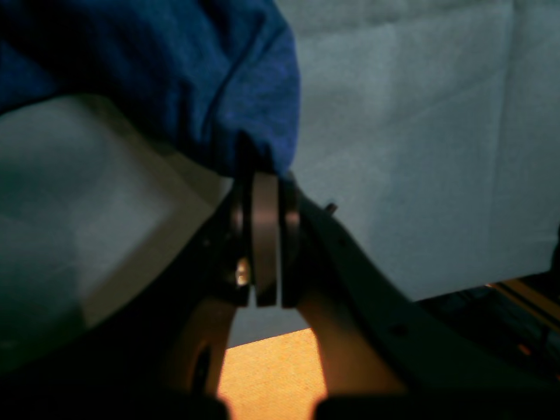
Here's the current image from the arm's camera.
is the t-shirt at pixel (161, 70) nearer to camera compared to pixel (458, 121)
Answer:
Yep
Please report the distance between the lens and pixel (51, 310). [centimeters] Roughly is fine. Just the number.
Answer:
15
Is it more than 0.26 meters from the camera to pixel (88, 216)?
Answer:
Nope
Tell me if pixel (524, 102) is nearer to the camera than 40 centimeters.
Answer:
Yep
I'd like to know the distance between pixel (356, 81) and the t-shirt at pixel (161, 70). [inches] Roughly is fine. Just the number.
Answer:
4
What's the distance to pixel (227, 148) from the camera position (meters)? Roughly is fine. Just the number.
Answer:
0.11
